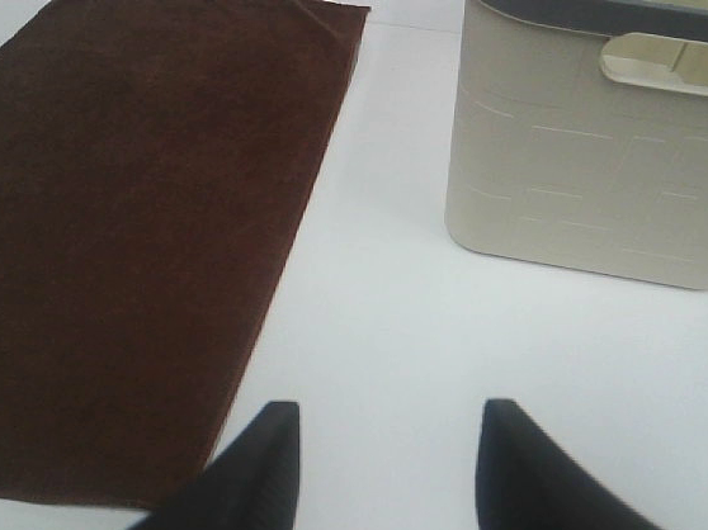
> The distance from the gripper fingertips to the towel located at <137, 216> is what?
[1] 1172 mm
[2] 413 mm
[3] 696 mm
[2]
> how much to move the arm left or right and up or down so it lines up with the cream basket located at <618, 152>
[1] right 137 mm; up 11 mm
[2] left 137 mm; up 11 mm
[1]
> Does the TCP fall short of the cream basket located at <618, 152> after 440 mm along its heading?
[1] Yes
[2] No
[2]
